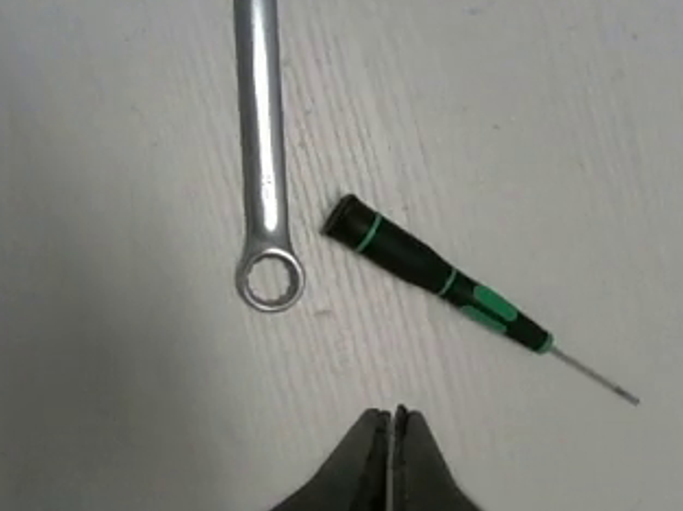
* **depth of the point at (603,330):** 33.7 centimeters.
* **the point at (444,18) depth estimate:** 32.5 centimeters.
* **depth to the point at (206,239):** 31.3 centimeters.
